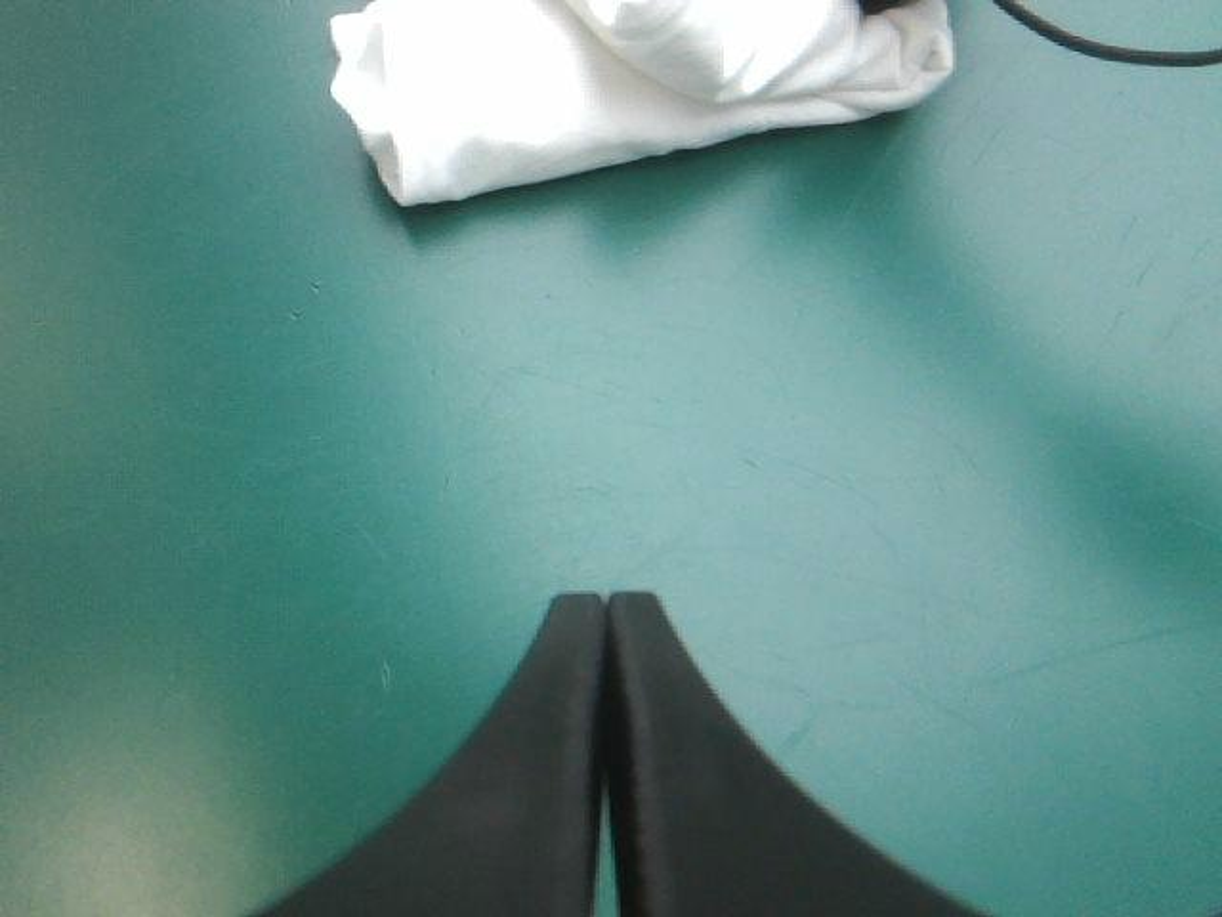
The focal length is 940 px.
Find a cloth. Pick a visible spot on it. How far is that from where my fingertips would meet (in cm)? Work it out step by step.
Where the fingertips would meet: pixel (616, 659), depth ≈ 12.0 cm
Cloth: pixel (472, 96), depth ≈ 36.4 cm
Ahead = object depth - fingertip depth = 36.4 - 12.0 = 24.4 cm
Right of the fingertips ≈ -5.2 cm
Down from the fingertips ≈ -15.3 cm
Total distance = √(ahead² + right² + down²) = √(24.4² + (-5.2)² + (-15.3)²) = 29.3 cm
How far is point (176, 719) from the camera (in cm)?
31.5
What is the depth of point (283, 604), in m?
0.33
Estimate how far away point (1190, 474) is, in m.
0.36
